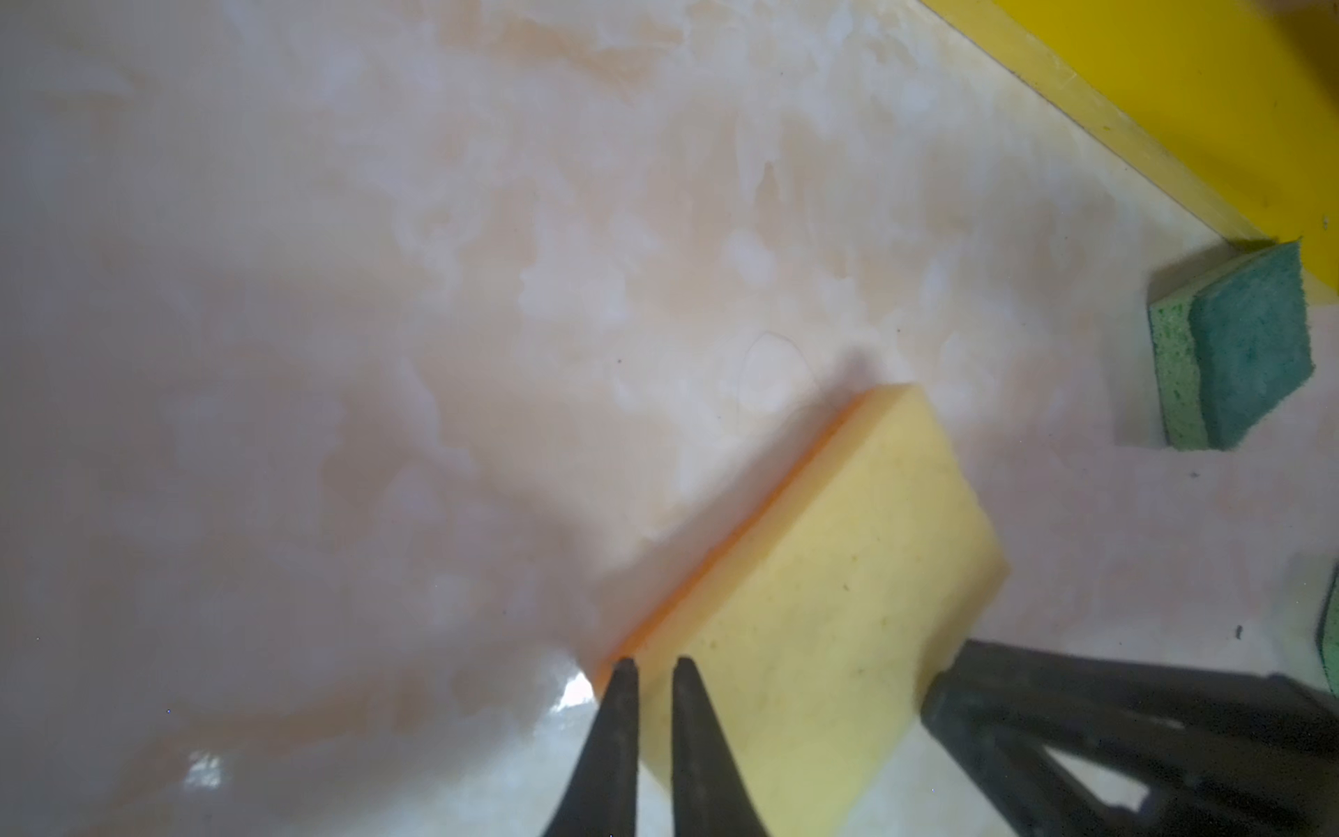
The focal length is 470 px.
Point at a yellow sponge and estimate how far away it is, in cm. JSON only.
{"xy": [820, 617], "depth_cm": 11.8}
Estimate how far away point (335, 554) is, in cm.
9.5
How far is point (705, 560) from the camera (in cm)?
12.9
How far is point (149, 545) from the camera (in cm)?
8.4
